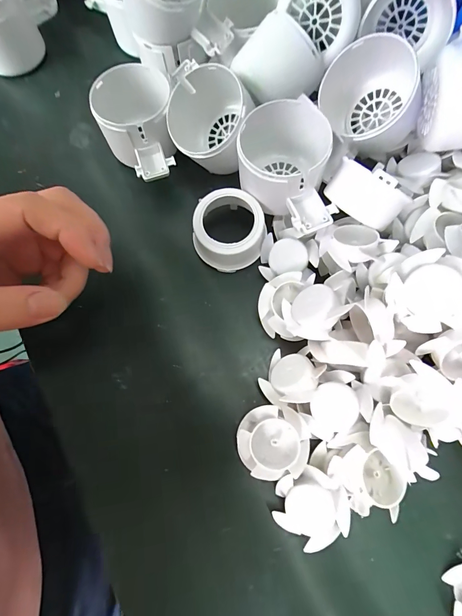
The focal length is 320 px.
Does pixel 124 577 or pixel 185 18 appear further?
pixel 185 18

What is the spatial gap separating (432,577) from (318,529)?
0.244 feet

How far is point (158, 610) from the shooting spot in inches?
7.23

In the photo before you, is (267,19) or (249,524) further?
(267,19)

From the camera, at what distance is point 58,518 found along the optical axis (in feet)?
1.133

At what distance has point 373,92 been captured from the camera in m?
0.239

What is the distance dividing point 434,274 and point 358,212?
6.4cm

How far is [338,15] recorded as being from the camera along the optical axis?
219 mm

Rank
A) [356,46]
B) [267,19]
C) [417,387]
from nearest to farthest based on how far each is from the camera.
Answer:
[417,387] < [356,46] < [267,19]

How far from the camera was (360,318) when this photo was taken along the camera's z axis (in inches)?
7.82

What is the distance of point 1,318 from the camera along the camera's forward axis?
0.153 m

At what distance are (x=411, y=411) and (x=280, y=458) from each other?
0.081 metres

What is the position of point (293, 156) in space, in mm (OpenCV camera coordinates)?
(49, -117, 249)

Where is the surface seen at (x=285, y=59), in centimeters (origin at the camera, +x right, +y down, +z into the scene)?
(4.2, -19.0, 24.6)

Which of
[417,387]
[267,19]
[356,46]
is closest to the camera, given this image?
[417,387]

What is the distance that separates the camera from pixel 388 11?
0.246 m

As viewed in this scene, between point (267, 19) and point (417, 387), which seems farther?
point (267, 19)

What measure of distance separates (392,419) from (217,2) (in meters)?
0.362

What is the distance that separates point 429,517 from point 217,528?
0.128 metres

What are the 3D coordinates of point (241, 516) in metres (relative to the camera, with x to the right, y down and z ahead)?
(0.006, 0.127, 0.197)

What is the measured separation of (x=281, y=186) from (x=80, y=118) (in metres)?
0.198

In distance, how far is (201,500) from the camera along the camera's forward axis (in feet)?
0.662

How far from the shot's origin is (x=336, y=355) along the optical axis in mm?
181
